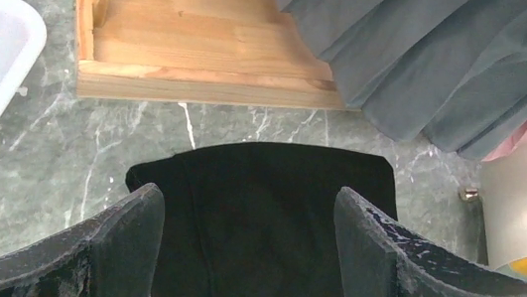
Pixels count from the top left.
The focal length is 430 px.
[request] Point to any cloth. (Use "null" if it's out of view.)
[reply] column 247, row 200
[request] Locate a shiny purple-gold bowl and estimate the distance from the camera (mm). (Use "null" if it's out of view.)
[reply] null
